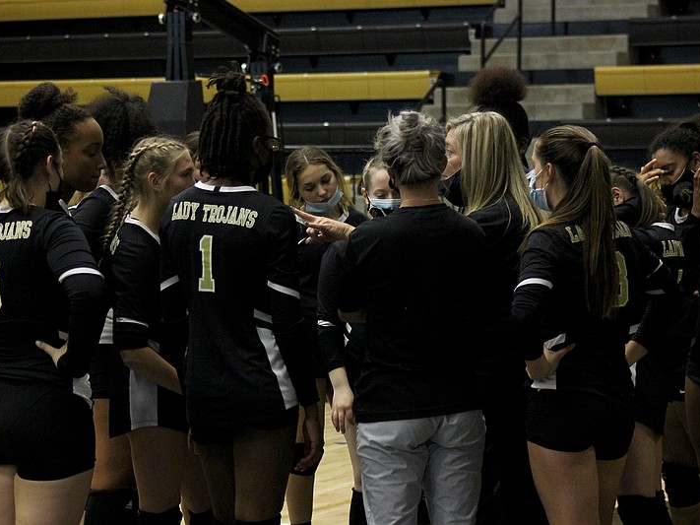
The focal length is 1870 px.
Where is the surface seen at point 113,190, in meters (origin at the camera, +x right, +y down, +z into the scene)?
(-0.70, -0.21, 5.50)

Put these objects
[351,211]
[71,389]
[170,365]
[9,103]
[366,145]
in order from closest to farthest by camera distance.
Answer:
[71,389] → [170,365] → [351,211] → [366,145] → [9,103]

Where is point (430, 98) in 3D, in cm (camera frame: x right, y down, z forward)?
(81, -166, 1883)

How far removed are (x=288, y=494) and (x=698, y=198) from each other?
168 cm

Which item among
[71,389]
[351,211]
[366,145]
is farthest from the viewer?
[366,145]

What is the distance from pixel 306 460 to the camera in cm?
458

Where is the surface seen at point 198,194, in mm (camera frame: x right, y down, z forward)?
(-361, -162, 4444)

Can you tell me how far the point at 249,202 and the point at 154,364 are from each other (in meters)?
0.70

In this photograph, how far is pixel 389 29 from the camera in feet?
65.8

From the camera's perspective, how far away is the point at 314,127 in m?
18.7

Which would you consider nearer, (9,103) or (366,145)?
(366,145)

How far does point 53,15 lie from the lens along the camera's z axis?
2224 cm

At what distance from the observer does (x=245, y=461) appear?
4.37 metres

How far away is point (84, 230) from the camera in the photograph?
527 centimetres

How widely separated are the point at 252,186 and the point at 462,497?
91 cm

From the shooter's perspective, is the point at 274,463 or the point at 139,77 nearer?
the point at 274,463

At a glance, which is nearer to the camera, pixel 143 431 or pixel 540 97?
pixel 143 431

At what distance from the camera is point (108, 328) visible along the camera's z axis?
5306 mm

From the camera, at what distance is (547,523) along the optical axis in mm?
5112

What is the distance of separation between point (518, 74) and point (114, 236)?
169cm

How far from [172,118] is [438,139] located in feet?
22.0

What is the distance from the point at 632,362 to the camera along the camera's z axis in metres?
5.05

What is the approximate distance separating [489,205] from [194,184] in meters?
0.77
